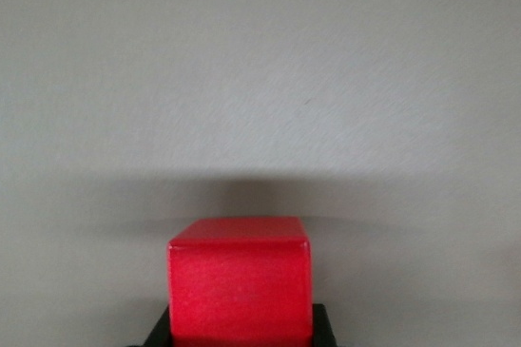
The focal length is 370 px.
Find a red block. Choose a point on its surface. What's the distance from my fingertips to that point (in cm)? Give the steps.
Where the fingertips would meet: at (246, 323), depth ≈ 16.4 cm
Red block: at (240, 270), depth ≈ 12.8 cm
Forward = object depth − fingertip depth = 12.8 − 16.4 = -3.6 cm
Right of the fingertips ≈ 0.0 cm
Down from the fingertips ≈ -3.2 cm
Distance = √(forward² + right² + down²) = √((-3.6)² + 0.0² + (-3.2)²) = 4.8 cm
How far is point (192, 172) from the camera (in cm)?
17.8
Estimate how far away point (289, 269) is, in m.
0.128
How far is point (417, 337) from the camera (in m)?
0.183
